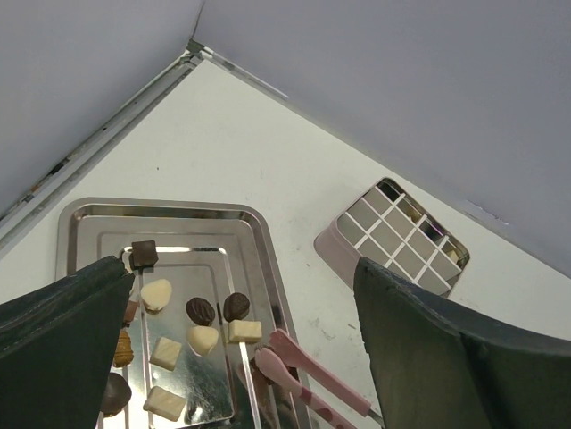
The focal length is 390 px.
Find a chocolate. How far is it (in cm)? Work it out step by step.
Position in the image: (201, 312)
Edge pixels: (189, 300), (212, 322)
Apparent size = sqrt((212 - 189)**2 + (322 - 300)**2) = 32 px
True size ~ 3.4 cm
Distance = focal length * true size / apparent size = 390 * 3.4 / 32 = 41.4 cm
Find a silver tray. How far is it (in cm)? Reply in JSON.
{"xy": [211, 237], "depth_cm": 50.1}
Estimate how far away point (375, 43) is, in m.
0.629
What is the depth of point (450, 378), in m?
0.075
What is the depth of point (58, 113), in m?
0.457
